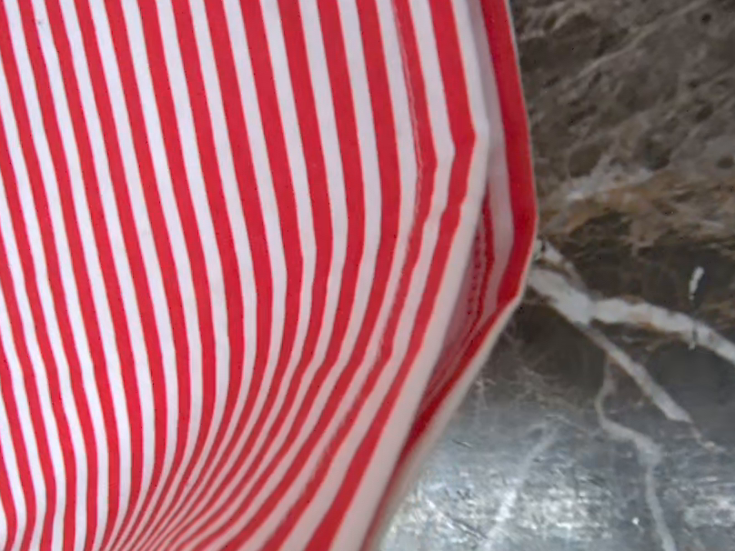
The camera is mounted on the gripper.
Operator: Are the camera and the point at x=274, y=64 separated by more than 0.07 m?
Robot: Yes.
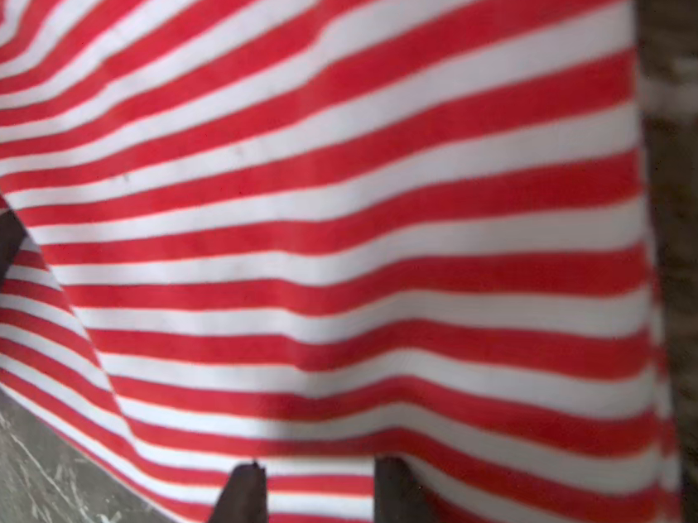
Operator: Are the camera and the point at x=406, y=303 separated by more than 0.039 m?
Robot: Yes.
